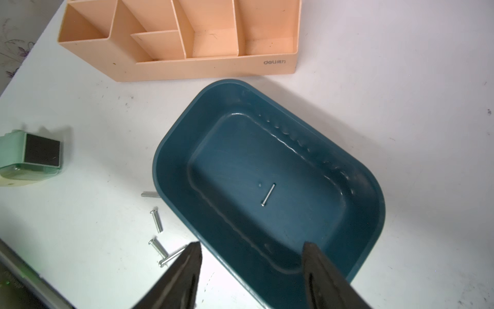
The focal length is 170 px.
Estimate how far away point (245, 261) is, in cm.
20.4
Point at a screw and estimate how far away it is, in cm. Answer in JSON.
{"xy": [153, 213], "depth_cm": 26.7}
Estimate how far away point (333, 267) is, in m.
0.074
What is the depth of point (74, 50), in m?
0.245
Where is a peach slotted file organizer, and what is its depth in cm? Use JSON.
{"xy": [141, 40], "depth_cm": 26.0}
